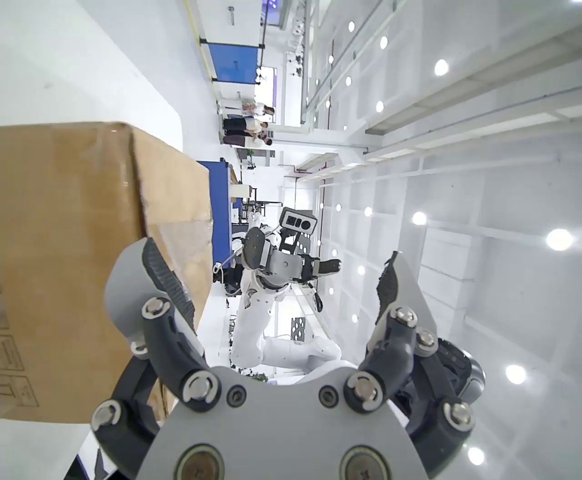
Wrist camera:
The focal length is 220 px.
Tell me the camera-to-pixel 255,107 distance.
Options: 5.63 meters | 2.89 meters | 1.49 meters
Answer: 5.63 meters
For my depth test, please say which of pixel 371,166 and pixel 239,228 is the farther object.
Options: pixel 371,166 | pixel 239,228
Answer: pixel 371,166
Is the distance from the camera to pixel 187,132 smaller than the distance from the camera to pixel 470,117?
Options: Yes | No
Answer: Yes
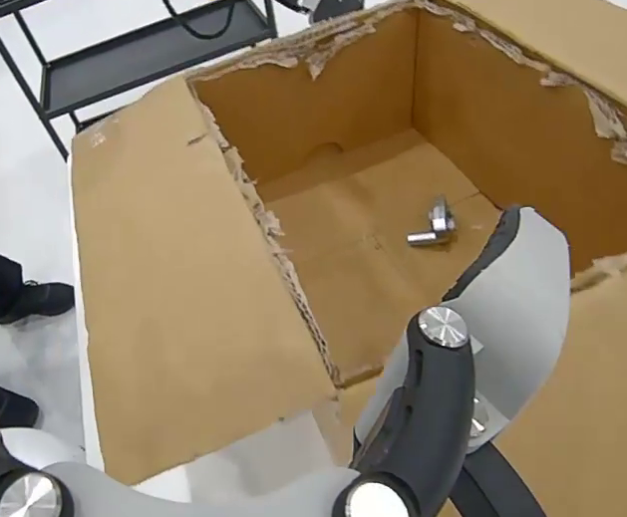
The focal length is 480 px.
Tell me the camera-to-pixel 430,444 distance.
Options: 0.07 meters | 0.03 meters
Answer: 0.07 meters
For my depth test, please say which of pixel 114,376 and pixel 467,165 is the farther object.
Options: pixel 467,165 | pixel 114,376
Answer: pixel 467,165
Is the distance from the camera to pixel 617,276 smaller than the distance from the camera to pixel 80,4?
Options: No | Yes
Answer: Yes
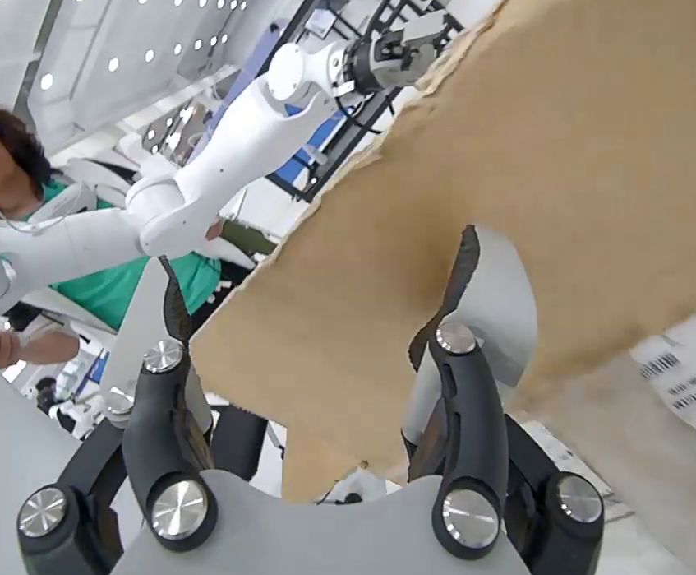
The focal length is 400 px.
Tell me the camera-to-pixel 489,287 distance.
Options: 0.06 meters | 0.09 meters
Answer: 0.09 meters
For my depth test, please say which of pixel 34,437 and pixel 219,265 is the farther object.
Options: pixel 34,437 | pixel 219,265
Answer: pixel 219,265
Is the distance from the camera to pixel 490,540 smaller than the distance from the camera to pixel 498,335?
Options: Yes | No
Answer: Yes
